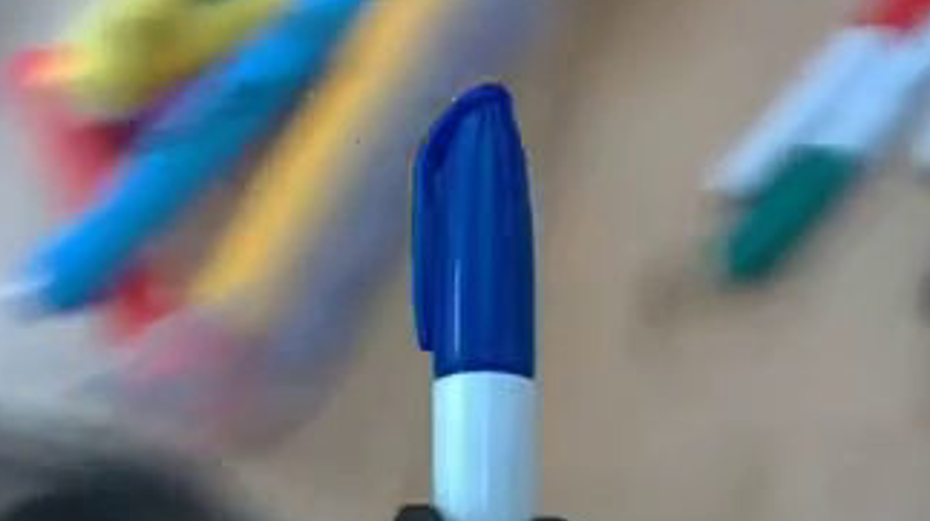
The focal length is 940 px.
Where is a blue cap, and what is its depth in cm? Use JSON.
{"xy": [473, 300], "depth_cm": 11.2}
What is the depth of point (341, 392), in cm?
24.7
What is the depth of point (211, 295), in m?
0.222
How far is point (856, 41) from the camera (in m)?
0.226
